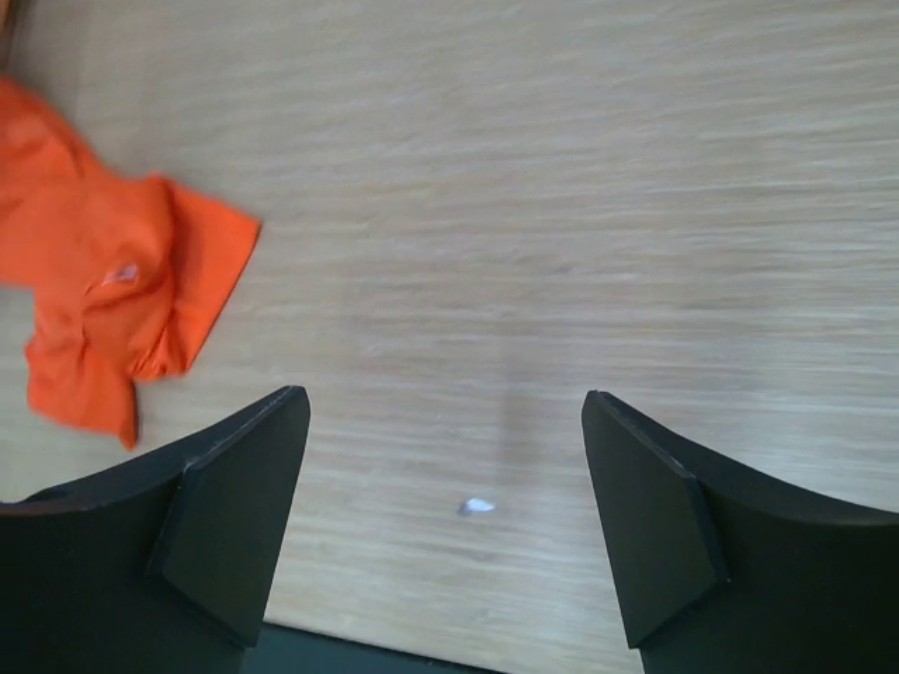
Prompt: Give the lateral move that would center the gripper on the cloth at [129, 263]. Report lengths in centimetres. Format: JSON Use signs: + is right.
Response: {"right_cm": -23.2}

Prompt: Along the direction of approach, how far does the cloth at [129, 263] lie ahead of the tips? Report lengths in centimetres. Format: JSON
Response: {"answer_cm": 21.3}

